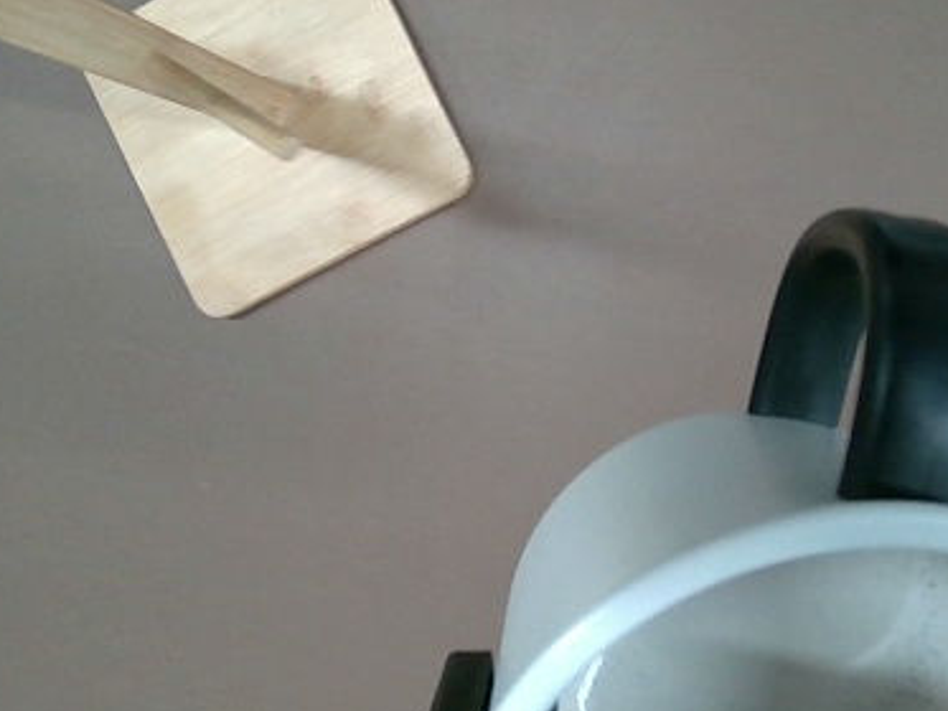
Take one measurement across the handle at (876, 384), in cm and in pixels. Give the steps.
Real size ≈ 3.4 cm
Opposite edges: (857, 498), (906, 218)
Size in the image = √((906 − 857)² + (498 − 218)²) = 284 px
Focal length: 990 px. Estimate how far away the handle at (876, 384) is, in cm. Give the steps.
Distance from the camera = focal length × real size ÷ size in the image = 990 × 3.4 ÷ 284 = 11.9 cm
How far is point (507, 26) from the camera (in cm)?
48.7
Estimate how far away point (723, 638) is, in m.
0.182
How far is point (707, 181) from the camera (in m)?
0.480
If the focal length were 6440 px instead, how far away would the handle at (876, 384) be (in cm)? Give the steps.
Distance from the camera = focal length × real size ÷ size in the image = 6440 × 3.4 ÷ 284 = 77.1 cm
